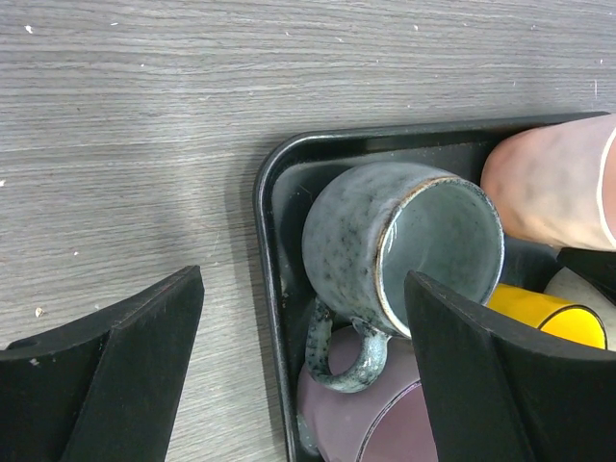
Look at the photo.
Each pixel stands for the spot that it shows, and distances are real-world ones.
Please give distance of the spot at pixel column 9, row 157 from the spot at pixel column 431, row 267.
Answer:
232 mm
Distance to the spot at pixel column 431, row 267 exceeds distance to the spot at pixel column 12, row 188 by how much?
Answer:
56 mm
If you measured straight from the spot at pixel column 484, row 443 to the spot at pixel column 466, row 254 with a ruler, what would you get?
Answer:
140 mm
